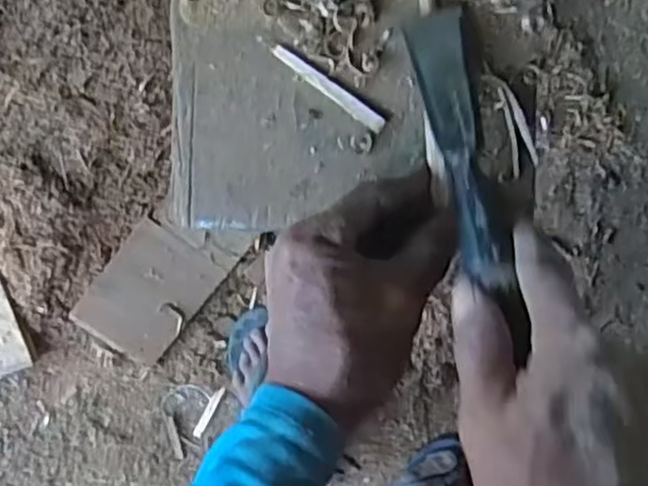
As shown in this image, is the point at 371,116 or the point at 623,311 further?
the point at 623,311

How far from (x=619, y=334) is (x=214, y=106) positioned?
845 millimetres

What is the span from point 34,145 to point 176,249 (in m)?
0.233

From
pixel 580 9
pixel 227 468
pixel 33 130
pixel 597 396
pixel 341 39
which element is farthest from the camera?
pixel 580 9

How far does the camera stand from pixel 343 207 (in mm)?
357

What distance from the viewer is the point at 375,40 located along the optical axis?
1.318 ft

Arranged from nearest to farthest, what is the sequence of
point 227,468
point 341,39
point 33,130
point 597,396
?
point 597,396, point 227,468, point 341,39, point 33,130

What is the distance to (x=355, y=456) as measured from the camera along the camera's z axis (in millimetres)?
1087

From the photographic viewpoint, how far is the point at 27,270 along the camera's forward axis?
0.991 meters

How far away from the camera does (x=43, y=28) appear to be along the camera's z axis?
87.1cm

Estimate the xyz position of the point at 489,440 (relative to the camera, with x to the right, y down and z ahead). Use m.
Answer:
(0.066, 0.079, 0.289)

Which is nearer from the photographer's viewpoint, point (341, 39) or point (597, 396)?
point (597, 396)

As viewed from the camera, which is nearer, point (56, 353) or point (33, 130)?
point (33, 130)

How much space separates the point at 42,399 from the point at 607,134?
919 mm

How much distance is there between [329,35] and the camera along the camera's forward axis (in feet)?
1.307

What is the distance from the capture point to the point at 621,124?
1.042 meters

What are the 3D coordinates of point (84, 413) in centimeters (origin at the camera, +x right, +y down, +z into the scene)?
(-36.5, 25.9, 108.2)

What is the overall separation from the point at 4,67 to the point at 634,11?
86.6 cm

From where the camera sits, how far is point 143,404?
1077 millimetres

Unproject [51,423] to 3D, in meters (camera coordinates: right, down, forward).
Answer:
(-0.415, 0.274, 1.080)

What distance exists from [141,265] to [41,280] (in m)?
0.140

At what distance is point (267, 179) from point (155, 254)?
637 millimetres

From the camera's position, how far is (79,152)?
37.18 inches
